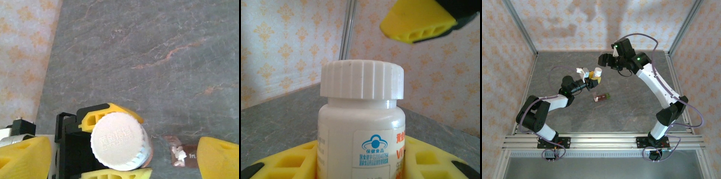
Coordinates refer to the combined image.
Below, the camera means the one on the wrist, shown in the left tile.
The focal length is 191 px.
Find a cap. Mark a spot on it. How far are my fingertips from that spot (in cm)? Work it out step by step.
Where the fingertips would meet: pixel (124, 145), depth ≈ 9.3 cm
Cap: pixel (118, 140), depth ≈ 14.1 cm
Ahead = object depth − fingertip depth = 14.1 − 9.3 = 4.8 cm
Right of the fingertips ≈ -0.5 cm
Down from the fingertips ≈ 1.4 cm
Total distance = √(ahead² + right² + down²) = √(4.8² + (-0.5)² + 1.4²) = 5.0 cm
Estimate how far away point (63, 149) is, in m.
0.201
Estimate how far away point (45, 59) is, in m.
0.733
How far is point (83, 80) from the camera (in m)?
0.563
